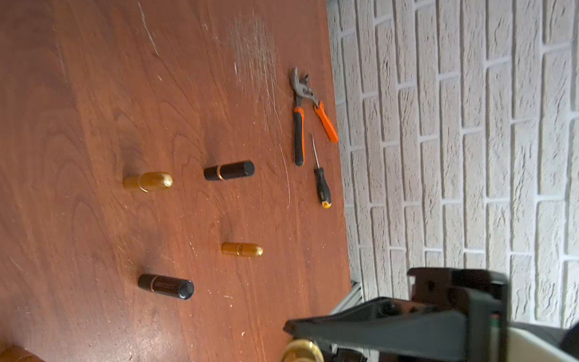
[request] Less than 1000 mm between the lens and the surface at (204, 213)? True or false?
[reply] True.
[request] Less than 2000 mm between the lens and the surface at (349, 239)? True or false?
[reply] True.
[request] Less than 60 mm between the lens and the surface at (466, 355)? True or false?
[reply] False.
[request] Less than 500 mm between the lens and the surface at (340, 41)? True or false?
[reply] False.
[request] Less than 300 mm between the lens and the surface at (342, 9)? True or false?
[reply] False.
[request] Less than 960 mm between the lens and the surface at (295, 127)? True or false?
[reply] True.
